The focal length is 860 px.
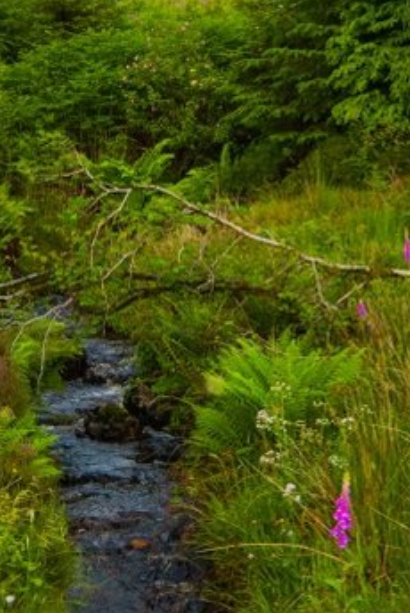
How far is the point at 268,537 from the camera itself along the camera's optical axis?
4.25 m

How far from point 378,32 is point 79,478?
775cm

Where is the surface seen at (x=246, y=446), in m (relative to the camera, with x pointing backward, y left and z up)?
(-5.29, -0.24, -0.84)

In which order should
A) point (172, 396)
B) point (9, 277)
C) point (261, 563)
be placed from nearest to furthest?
point (261, 563), point (172, 396), point (9, 277)

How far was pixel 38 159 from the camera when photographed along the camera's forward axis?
1282 cm

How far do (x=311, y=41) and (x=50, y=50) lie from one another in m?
5.80

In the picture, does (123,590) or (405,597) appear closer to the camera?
(405,597)

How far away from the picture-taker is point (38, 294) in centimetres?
965

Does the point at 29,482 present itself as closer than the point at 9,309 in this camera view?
Yes

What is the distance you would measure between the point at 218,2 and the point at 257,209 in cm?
951

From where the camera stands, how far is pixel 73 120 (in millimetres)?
15191

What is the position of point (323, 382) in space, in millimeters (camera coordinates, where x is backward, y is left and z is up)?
(-5046, -671, -429)

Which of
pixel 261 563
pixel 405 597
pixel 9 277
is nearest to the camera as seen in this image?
pixel 405 597

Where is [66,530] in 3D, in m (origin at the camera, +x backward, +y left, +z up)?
(-4.78, 0.77, -1.24)

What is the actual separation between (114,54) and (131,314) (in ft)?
28.0

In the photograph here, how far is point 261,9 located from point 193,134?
2.36 m

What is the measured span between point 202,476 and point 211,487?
0.85 ft

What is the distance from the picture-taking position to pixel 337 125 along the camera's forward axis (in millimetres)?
11534

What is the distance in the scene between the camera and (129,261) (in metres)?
7.46

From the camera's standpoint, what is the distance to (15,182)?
12.8 m

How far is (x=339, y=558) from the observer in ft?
10.9

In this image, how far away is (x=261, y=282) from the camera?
681 centimetres
